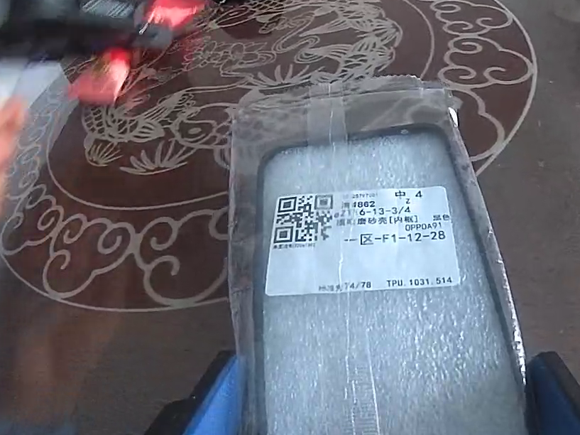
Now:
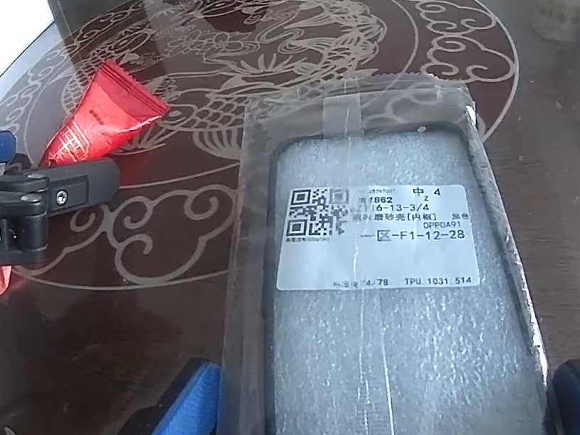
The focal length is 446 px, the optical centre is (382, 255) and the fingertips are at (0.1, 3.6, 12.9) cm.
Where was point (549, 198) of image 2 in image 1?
[575, 206]
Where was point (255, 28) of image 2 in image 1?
[270, 37]
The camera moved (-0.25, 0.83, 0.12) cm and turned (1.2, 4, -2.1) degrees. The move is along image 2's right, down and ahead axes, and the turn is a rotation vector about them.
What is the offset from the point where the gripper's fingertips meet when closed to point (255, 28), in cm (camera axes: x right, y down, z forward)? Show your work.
Match in image 1: (270, 37)
Lens distortion: too large to triangulate
Estimated depth ≈ 25.3 cm
Right of the camera ≈ -8.3 cm
Down from the camera ≈ -14.7 cm
Offset = (right, down, depth) - fingertips = (-8.3, -14.7, 25.3) - (0.1, 3.6, 12.9) = (-8.4, -18.3, 12.4) cm
Between the fingers? no
